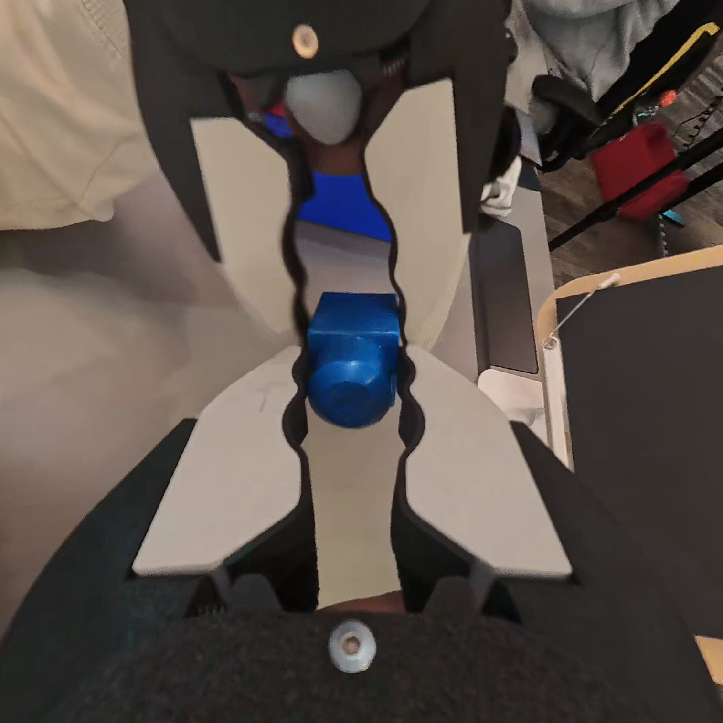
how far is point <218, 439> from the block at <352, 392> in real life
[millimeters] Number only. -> 44
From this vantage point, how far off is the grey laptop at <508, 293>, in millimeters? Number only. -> 593
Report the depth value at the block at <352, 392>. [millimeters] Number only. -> 117
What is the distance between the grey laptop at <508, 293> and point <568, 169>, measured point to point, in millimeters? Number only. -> 2096
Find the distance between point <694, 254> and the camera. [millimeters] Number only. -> 357
